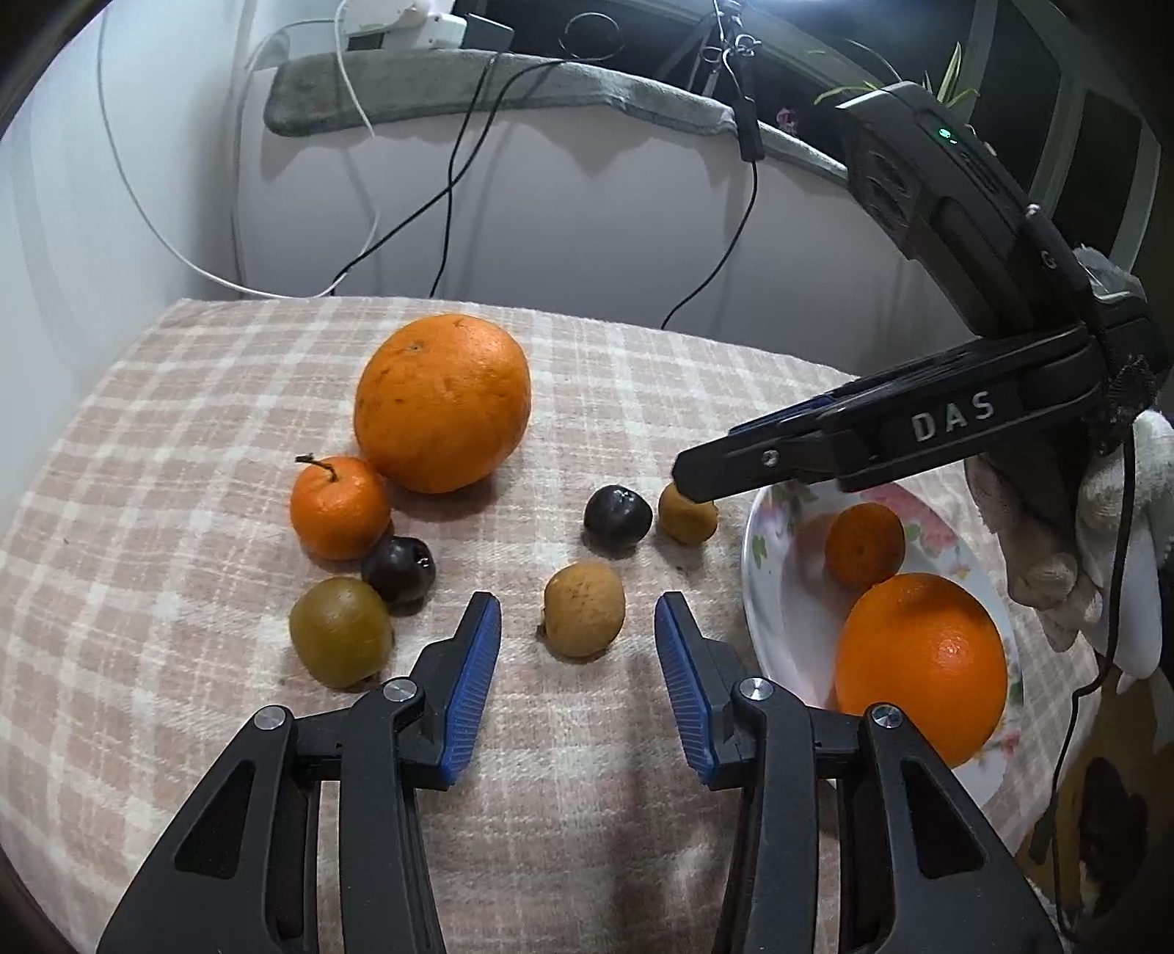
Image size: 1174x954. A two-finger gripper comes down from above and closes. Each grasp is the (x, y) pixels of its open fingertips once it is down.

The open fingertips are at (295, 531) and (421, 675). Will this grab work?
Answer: No

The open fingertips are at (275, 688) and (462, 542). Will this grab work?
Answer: Yes

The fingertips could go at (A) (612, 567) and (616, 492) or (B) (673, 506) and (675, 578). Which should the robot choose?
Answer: A

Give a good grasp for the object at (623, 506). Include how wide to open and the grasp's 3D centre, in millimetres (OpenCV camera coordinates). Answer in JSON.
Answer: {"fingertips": [[581, 489], [649, 562]], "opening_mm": 42, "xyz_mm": [14, 15, 178]}

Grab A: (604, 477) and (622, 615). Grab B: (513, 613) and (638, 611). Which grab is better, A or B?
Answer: B

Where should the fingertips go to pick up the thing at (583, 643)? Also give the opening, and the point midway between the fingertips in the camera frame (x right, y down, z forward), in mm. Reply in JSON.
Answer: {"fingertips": [[507, 622], [643, 610]], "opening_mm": 48, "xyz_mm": [0, 43, 146]}

